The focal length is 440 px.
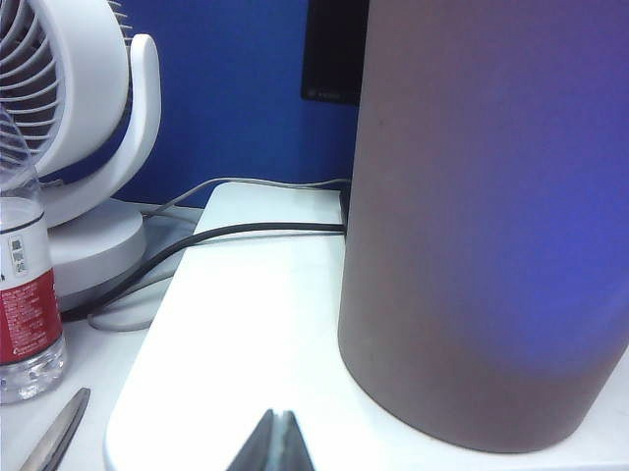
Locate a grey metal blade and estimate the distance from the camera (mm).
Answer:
(54, 432), 285 mm

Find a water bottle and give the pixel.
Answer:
(26, 295)

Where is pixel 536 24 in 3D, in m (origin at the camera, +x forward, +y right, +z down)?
(0.153, 0.073, -0.073)

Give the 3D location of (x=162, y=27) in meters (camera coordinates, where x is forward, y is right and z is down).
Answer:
(0.545, -0.195, -0.254)

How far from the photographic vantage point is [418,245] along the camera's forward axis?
0.204 meters

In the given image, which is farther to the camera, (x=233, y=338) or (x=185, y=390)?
(x=233, y=338)

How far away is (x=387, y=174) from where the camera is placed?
0.199 m

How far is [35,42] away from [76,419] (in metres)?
0.262

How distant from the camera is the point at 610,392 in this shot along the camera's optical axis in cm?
30.2

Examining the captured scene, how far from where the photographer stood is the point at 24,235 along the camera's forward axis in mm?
277

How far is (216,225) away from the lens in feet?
1.541

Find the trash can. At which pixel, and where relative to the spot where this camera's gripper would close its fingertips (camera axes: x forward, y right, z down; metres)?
(491, 227), offset (0.094, 0.081, -0.042)

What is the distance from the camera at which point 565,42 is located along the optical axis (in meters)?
0.153

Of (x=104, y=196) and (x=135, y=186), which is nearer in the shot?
(x=104, y=196)

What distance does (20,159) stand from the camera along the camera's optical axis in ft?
0.931

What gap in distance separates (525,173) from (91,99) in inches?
12.52

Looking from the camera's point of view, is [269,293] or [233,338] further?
[269,293]

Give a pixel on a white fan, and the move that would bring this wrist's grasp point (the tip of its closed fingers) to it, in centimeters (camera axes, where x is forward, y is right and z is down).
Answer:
(70, 98), offset (23.1, -17.4, -13.8)

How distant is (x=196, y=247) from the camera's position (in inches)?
16.43

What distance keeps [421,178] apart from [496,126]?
0.117ft

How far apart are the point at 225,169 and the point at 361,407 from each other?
0.437 m
